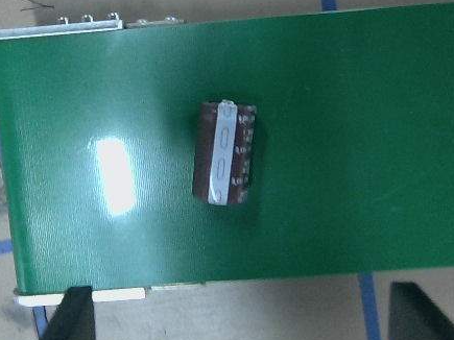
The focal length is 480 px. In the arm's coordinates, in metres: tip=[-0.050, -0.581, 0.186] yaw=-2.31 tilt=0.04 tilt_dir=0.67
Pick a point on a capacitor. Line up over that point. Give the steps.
Capacitor: pixel (221, 172)
Spot straight below the gripper: (229, 202)
Offset right in the image ≈ -0.004 m
Offset up in the image ≈ 0.021 m
Image right, in the arm's axes = (cos(yaw), sin(yaw)) = (cos(-2.31), sin(-2.31)) = (-0.674, -0.739)
Image up, in the arm's axes = (-sin(yaw), cos(yaw)) = (0.739, -0.674)
Move = offset right * image right + offset up * image up = -0.004 * (-0.674, -0.739) + 0.021 * (0.739, -0.674) = (0.018, -0.011) m
Target = tip + move = (-0.050, -0.581) + (0.018, -0.011) = (-0.032, -0.592) m
Distance to move = sqrt(0.018^2 + (-0.011)^2) = 0.021 m
Already lined up (within 0.02 m)? 0.021 >= 0.02, so no
